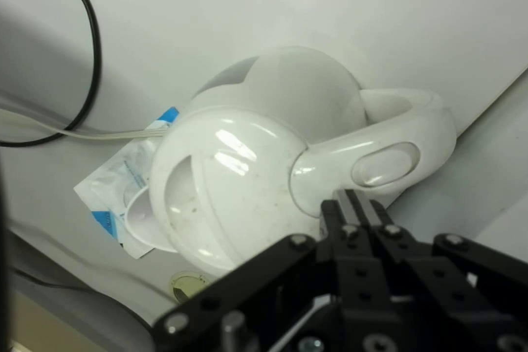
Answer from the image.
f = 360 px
Compute the real length of the switch. Report lengths in centimetres. Tell me briefly. -> In the real world, the longest dimension of the switch is about 3.6 cm.
Could you tell me whether the switch would fit into a gap 3 cm wide? -> Yes
please estimate depth for the switch
Report lengths in centimetres. Tell me briefly. -> Along the camera's viewing axis, the switch is 17.8 cm out.
